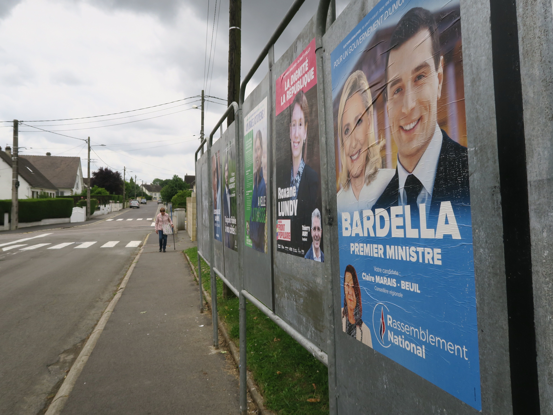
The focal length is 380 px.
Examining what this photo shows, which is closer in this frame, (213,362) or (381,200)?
(381,200)

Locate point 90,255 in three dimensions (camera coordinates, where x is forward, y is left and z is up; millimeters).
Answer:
(14109, 6952, -1794)

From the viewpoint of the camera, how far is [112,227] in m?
29.6

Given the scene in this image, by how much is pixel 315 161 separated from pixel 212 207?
10.8ft

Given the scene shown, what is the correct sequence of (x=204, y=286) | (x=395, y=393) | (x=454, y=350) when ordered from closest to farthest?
(x=454, y=350)
(x=395, y=393)
(x=204, y=286)

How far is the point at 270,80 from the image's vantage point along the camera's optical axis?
269 cm

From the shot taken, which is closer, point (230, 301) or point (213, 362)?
point (213, 362)

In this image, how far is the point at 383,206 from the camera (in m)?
1.38

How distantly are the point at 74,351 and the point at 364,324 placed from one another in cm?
476

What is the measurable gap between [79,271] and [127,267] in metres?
1.36

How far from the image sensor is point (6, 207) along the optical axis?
2733cm

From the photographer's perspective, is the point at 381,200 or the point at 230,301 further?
the point at 230,301

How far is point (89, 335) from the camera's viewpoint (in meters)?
5.55

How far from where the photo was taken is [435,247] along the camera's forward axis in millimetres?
1151

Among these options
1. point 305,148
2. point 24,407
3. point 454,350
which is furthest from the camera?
point 24,407

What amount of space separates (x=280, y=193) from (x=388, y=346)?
134 centimetres

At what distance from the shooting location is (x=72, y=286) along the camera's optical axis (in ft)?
28.9

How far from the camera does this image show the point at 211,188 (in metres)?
5.21

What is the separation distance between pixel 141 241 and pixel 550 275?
20500 mm

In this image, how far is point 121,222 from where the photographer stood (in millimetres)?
35500

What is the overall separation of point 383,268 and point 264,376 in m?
2.78

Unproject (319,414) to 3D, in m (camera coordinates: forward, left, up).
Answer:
(3.04, -0.34, -1.67)

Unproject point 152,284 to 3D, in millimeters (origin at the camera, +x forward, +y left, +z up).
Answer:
(9078, 2973, -1851)
